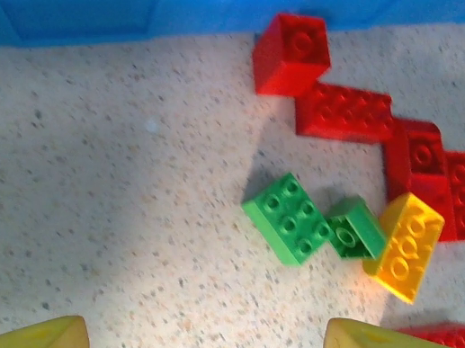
If the photo is rotated 180 degrees, on which side of the green brick located at [289, 218] does the yellow brick located at [406, 246] appear, right or left?
a: right
b: left
Answer:
b
I want a half-size crop that excludes the yellow brick located at [406, 246]. Which half do I discard, left or right?
a: left
b: right
Answer:
b
Are both of these false from the camera's view: 'the green brick located at [289, 218] is right of the gripper' and 'the gripper is left of the green brick located at [289, 218]'?
a: no
b: yes
Answer:
a
